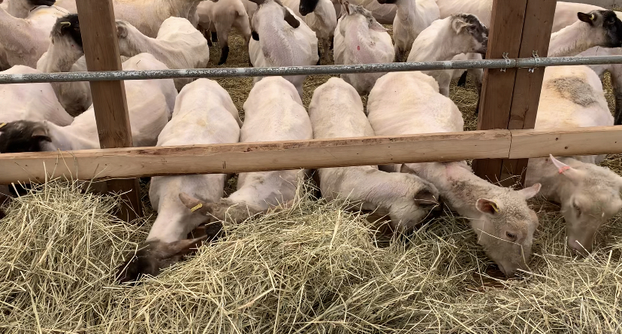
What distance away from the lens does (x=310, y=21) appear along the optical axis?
965 cm

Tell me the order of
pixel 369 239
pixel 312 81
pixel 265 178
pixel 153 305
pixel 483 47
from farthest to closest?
pixel 312 81
pixel 483 47
pixel 265 178
pixel 369 239
pixel 153 305

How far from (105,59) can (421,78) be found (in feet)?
11.6

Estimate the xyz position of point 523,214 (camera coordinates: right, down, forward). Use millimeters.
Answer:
(1555, 349, 3639)

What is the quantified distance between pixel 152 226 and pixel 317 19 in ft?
21.5

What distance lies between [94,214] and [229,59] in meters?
7.34

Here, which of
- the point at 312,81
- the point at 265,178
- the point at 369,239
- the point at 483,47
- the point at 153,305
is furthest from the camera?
the point at 312,81

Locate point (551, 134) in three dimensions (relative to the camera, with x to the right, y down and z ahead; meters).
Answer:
(1.89, -0.26, 3.90)

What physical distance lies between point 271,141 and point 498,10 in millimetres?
2000

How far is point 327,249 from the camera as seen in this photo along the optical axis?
9.82 feet

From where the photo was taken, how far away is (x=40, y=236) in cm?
317

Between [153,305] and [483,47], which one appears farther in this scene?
[483,47]

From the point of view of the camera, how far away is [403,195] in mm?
3869

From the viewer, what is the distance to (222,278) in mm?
2873

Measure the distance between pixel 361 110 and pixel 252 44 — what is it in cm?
315

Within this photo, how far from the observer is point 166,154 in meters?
3.64

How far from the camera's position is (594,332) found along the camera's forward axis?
2.83 m

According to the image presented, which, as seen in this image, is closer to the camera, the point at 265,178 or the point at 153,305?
the point at 153,305

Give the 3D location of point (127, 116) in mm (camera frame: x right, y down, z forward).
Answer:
(-1378, -375, 3727)

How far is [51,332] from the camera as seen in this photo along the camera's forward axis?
281 centimetres

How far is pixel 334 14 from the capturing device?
9.60 m

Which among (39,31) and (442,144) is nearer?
(442,144)

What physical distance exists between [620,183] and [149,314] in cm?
356
